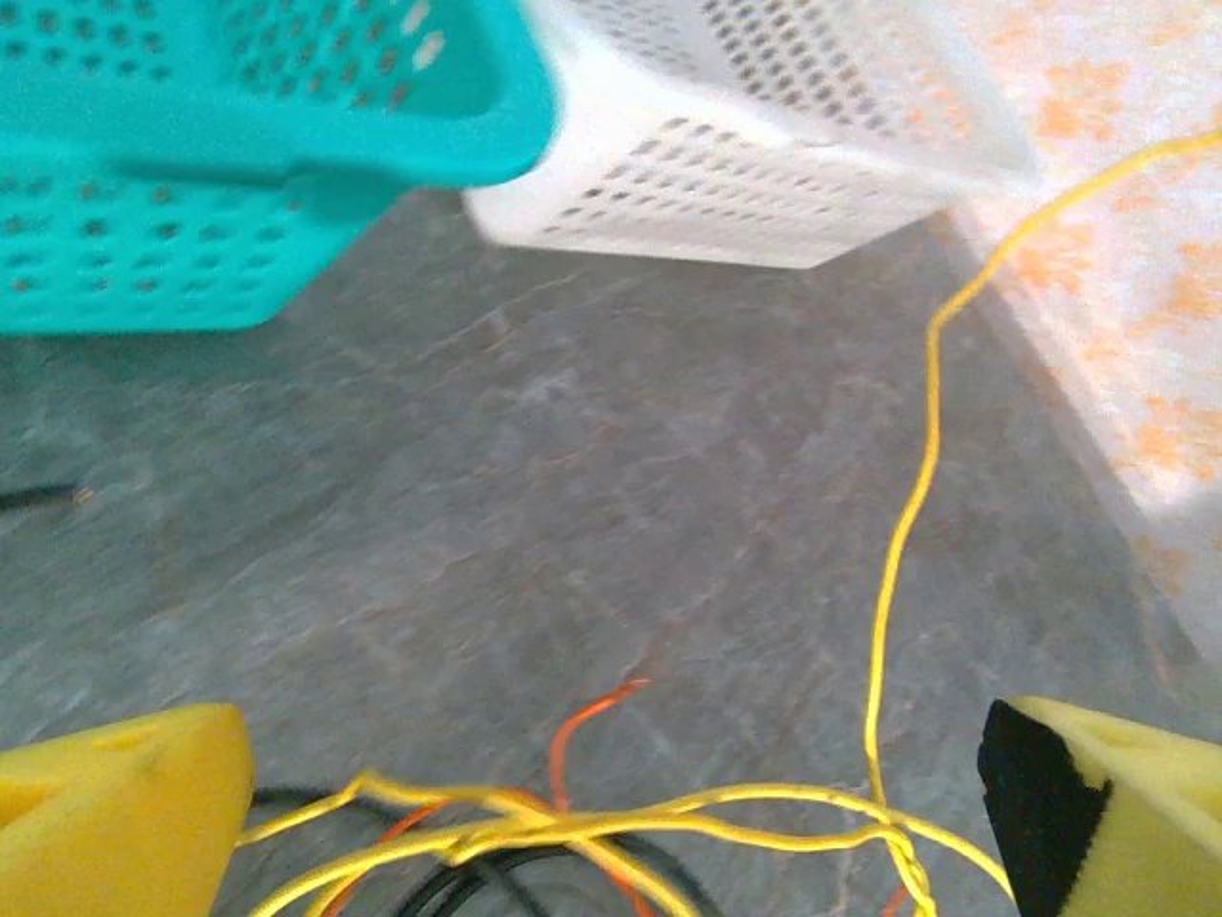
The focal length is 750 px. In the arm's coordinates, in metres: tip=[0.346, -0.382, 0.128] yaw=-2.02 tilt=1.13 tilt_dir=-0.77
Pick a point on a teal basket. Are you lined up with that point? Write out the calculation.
Teal basket: pixel (197, 151)
Where the gripper would land if lowered vertically: (357, 832)
Error right in the image ~ -0.067 m
Error up in the image ~ 0.071 m
Image right, in the arm's axes = (cos(yaw), sin(yaw)) = (cos(-2.02), sin(-2.02)) = (-0.434, -0.901)
Image up, in the arm's axes = (-sin(yaw), cos(yaw)) = (0.901, -0.434)
Move = error right * image right + error up * image up = -0.067 * (-0.434, -0.901) + 0.071 * (0.901, -0.434) = (0.093, 0.030) m
New position = tip + move = (0.346, -0.382) + (0.093, 0.030) = (0.439, -0.352) m
Distance to move = sqrt(0.093**2 + 0.030**2) = 0.098 m
Lined up (within 0.02 m)? 0.098 >= 0.02, so no
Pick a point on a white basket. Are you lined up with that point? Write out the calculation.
White basket: pixel (753, 132)
Where the gripper would land if lowered vertically: (357, 832)
Error right in the image ~ 0.044 m
Error up in the image ~ 0.159 m
Image right, in the arm's axes = (cos(yaw), sin(yaw)) = (cos(-2.02), sin(-2.02)) = (-0.434, -0.901)
Image up, in the arm's axes = (-sin(yaw), cos(yaw)) = (0.901, -0.434)
Move = error right * image right + error up * image up = 0.044 * (-0.434, -0.901) + 0.159 * (0.901, -0.434) = (0.124, -0.109) m
New position = tip + move = (0.346, -0.382) + (0.124, -0.109) = (0.470, -0.491) m
Distance to move = sqrt(0.124**2 + (-0.109)**2) = 0.165 m
Lined up (within 0.02 m)? 0.165 >= 0.02, so no
